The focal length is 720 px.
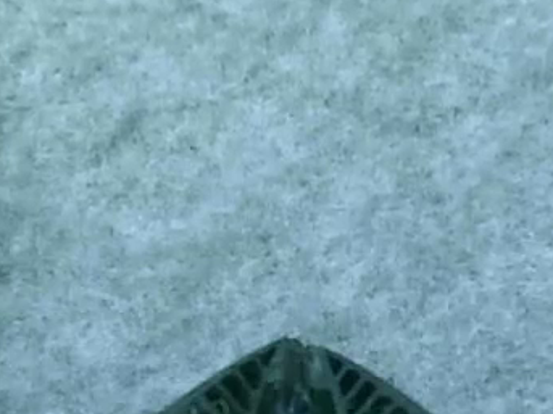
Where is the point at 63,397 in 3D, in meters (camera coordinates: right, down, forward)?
(-0.045, 0.040, 0.158)

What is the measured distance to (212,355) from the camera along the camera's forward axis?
6.00 inches

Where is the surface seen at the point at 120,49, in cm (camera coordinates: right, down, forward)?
(-3.7, -3.8, 18.1)

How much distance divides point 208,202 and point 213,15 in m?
0.047

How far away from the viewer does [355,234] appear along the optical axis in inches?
5.99

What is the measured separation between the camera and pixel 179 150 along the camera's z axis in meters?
0.168

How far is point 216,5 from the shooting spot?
0.583 feet

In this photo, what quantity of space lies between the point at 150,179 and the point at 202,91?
0.024 m

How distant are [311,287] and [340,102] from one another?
0.042 metres

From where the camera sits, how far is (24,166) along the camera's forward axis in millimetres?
178

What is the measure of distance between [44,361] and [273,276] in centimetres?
5.3

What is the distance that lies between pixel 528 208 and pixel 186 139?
77mm

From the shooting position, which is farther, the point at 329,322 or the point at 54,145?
the point at 54,145

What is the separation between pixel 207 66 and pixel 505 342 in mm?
92

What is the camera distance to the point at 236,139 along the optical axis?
0.166 metres

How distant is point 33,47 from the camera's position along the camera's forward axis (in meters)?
0.188

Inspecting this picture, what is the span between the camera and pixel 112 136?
6.86 inches

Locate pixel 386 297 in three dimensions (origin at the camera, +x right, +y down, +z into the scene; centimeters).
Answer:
(2.2, 1.8, 14.7)

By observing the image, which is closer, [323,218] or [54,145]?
[323,218]

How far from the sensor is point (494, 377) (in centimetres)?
13.7
